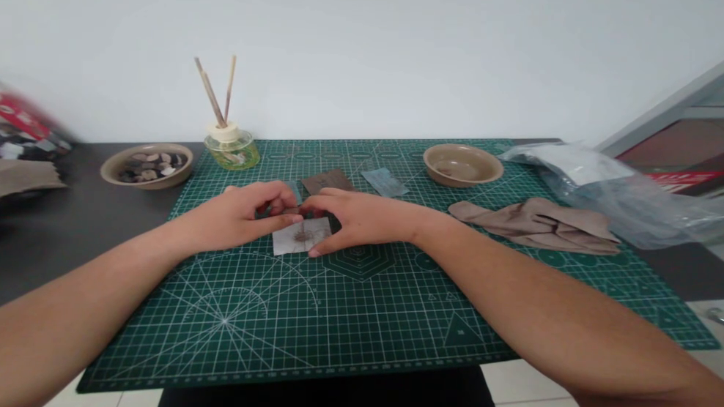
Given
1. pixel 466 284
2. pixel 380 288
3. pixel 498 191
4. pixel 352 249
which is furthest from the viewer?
pixel 498 191

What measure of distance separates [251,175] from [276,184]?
0.14 m

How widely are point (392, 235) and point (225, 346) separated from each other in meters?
0.21

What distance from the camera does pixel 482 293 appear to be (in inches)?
8.31

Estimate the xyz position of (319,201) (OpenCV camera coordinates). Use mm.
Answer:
(-51, -3, 263)

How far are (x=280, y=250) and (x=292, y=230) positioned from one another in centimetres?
3.7

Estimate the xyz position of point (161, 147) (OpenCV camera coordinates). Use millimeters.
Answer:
(-296, -110, 307)

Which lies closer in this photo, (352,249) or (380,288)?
(380,288)

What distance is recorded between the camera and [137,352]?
0.18 meters

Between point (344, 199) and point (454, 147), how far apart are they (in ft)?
0.74

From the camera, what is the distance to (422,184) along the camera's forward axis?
0.38m

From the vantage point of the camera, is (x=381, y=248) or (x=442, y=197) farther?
(x=442, y=197)

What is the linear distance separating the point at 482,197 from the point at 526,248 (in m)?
0.11

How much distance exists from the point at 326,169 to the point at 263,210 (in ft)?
0.50

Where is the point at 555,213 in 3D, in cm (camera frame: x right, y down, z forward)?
(24.2, 1.7, 32.0)

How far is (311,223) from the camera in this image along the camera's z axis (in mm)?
297

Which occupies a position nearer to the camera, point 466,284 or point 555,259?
point 466,284

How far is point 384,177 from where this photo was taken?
0.38 m

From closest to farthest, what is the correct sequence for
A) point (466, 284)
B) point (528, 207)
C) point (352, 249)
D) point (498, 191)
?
1. point (466, 284)
2. point (352, 249)
3. point (528, 207)
4. point (498, 191)

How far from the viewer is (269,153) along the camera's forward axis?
393 millimetres

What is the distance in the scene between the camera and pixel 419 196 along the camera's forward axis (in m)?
0.36

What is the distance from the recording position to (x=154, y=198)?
314 millimetres

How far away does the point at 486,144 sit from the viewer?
0.48 metres
